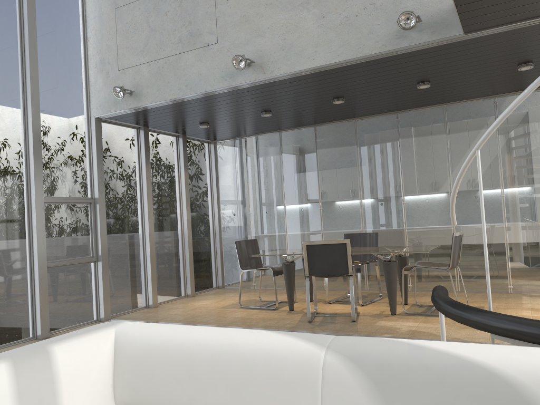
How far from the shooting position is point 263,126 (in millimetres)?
7502

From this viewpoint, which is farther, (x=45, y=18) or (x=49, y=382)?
(x=45, y=18)

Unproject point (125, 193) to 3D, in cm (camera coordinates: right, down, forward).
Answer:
(-208, -13, 674)

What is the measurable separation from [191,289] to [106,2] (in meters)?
4.45

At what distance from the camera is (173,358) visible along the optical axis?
2011 millimetres

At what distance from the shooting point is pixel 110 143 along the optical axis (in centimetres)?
655

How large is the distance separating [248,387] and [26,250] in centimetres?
442

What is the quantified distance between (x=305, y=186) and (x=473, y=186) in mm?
2557

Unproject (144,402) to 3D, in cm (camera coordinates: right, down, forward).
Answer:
(-55, 87, 205)

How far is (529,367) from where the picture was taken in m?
1.43

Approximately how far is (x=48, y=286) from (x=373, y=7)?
4.72 metres

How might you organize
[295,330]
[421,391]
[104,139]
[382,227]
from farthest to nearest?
[382,227] → [104,139] → [295,330] → [421,391]

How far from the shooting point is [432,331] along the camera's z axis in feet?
15.0

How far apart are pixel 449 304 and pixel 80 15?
5.97 m

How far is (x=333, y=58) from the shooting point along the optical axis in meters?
4.63

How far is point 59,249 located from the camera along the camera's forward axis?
5.70 metres

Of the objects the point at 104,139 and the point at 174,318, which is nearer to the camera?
the point at 174,318

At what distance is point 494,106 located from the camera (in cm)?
642

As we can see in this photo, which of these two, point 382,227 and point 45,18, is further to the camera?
point 382,227

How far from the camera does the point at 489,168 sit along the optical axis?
645 centimetres

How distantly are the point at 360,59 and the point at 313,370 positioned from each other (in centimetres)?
353

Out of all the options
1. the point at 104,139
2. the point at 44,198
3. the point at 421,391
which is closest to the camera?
the point at 421,391

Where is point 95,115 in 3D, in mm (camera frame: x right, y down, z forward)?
(-2303, -1147, 6181)
